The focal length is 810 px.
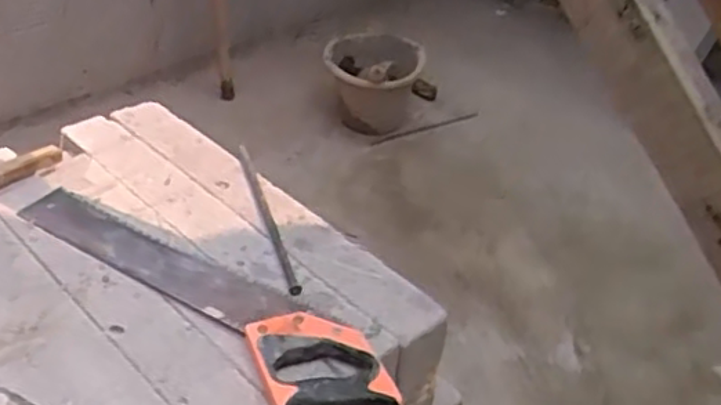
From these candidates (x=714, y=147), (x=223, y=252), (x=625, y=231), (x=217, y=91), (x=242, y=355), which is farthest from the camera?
(x=217, y=91)

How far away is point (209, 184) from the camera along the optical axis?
1.03 meters

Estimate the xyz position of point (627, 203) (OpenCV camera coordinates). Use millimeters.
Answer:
(548, 3, 1672)

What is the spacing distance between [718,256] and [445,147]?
3.593 ft

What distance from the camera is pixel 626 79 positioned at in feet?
2.30

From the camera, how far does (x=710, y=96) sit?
0.69 metres

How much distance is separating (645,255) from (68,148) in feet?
3.62

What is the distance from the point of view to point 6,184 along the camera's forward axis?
968 millimetres

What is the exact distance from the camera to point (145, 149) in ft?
3.55

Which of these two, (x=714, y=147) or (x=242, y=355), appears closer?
(x=714, y=147)

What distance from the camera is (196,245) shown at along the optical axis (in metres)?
0.92

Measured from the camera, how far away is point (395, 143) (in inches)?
70.29

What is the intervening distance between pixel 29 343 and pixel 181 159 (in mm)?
346

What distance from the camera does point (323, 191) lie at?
1.72 m

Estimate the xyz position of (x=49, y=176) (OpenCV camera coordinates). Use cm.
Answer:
(-40.3, -3.4, 103.4)

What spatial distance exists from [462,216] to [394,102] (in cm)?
29.8

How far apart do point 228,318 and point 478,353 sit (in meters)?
0.63

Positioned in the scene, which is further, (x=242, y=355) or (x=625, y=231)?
(x=625, y=231)

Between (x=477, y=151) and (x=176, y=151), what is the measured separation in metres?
0.86

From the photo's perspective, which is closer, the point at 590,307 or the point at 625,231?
the point at 590,307

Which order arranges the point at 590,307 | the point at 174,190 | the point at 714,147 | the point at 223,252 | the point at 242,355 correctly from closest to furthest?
1. the point at 714,147
2. the point at 242,355
3. the point at 223,252
4. the point at 174,190
5. the point at 590,307

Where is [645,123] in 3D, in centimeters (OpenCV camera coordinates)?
(23.5, -6.5, 67.2)

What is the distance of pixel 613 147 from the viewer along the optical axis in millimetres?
1699
